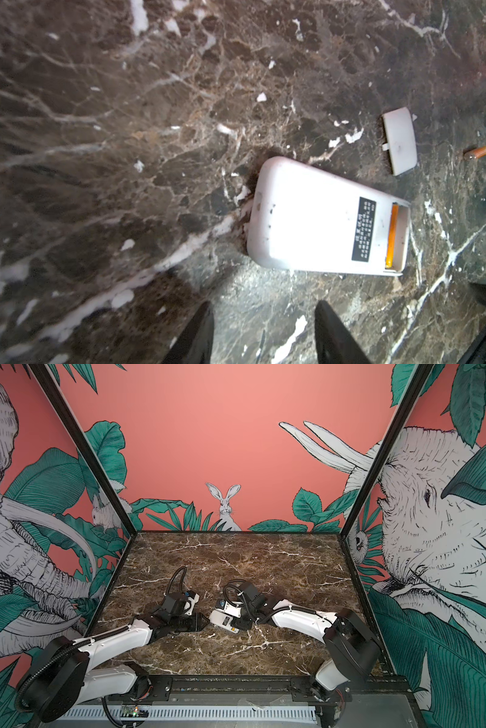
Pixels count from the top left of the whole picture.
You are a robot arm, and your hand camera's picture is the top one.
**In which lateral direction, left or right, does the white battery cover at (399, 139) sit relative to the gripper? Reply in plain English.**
The white battery cover at (399, 139) is positioned to the gripper's right.

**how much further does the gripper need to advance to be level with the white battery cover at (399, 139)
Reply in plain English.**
Along the tool axis, the white battery cover at (399, 139) sits beyond the tool tip by 11.8 cm.

